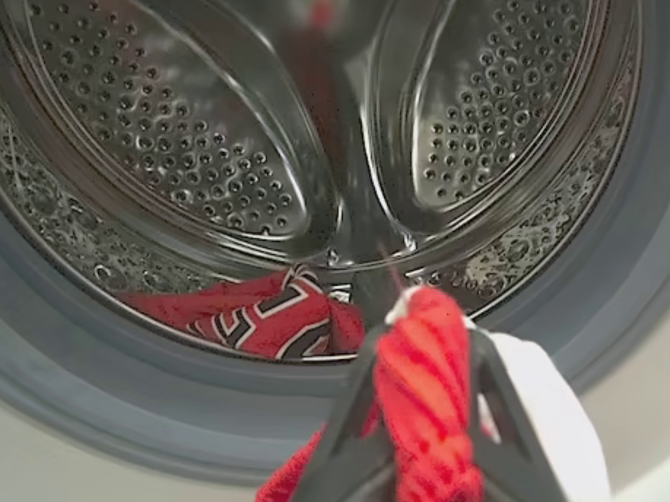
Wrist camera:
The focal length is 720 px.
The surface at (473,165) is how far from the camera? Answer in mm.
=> Looks like 307 millimetres.
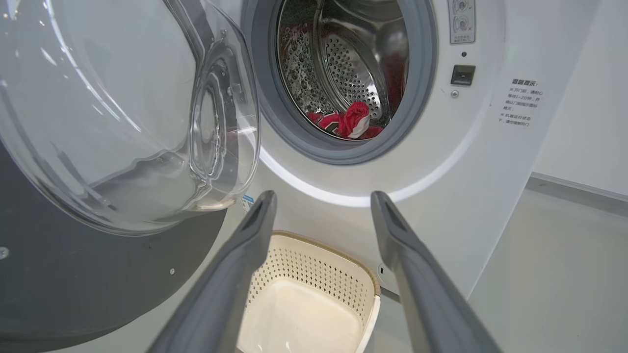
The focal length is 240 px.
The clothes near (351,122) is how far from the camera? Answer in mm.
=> Looks like 456 millimetres.
